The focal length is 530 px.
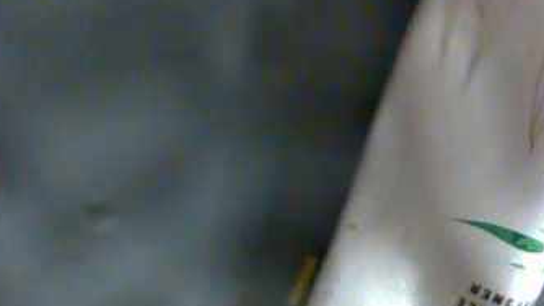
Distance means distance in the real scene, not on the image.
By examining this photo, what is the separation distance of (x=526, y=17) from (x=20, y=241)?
0.395ft

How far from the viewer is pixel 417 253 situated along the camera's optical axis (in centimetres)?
10.8

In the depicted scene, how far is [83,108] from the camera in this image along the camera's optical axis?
0.123m

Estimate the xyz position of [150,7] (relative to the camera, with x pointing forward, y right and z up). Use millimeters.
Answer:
(121, -27, 32)

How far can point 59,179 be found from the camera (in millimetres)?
126

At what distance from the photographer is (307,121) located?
13.0 centimetres

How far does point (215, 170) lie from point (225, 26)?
0.034 metres

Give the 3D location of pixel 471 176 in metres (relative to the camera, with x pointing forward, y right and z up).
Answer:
(0.102, 0.040, -0.005)

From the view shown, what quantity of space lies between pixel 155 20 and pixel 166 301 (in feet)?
0.226

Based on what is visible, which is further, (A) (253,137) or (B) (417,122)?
(A) (253,137)

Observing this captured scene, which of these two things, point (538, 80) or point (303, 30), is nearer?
point (538, 80)

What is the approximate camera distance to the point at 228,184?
131mm

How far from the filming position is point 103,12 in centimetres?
12.0

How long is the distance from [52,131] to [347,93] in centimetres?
6.9

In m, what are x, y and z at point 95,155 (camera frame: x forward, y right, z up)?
(0.126, -0.040, -0.001)

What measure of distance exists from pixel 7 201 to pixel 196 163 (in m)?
0.043

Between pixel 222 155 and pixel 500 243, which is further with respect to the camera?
pixel 222 155

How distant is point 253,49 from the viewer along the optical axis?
0.412 feet

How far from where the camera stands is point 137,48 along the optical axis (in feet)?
0.401

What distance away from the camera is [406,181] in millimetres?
110

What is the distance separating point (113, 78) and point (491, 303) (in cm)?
9.5
